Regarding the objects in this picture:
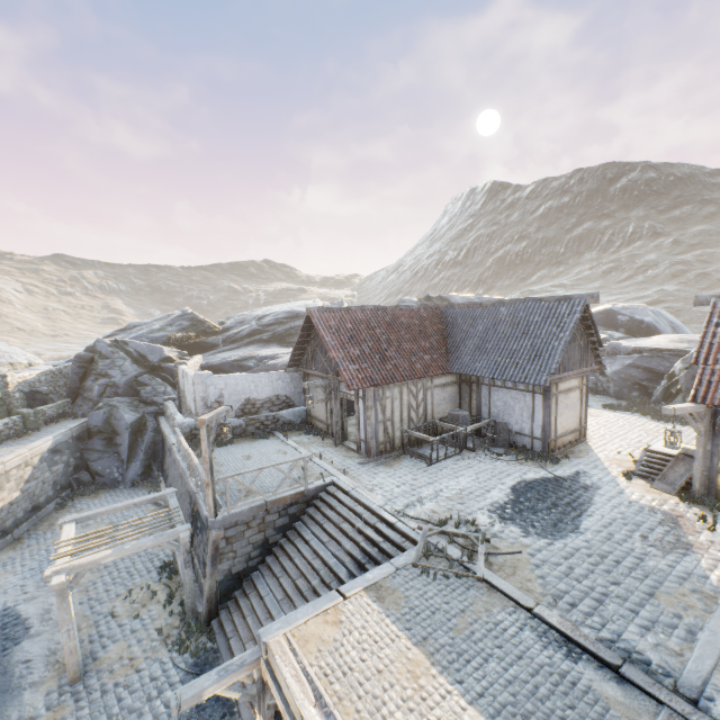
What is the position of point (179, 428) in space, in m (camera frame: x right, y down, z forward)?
(-8.09, 3.05, 16.12)

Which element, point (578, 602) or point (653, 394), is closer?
point (578, 602)

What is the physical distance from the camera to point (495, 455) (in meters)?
14.1

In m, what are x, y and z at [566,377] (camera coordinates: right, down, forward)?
(7.97, 0.67, 13.89)

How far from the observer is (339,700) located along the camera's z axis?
17.7 feet

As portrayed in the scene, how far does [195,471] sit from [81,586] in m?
5.74

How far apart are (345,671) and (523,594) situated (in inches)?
147

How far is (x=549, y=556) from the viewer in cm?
830

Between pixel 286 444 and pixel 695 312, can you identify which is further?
pixel 695 312

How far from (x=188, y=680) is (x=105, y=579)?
5962 mm

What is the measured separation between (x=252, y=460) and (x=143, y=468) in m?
9.99

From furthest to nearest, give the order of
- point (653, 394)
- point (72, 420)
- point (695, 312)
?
point (695, 312)
point (72, 420)
point (653, 394)

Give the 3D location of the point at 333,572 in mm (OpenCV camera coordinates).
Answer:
(-714, 5725, 9719)

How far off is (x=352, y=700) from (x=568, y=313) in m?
13.3

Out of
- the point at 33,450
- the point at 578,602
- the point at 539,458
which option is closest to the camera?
the point at 578,602

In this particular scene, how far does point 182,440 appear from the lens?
13758 millimetres

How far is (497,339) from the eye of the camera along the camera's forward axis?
601 inches

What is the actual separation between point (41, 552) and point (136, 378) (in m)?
10.8

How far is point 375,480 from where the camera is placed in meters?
12.4

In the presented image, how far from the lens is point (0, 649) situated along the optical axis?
10.1 m

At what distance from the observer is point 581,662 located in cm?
584

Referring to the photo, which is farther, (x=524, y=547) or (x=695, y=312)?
(x=695, y=312)

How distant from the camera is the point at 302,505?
39.4 feet
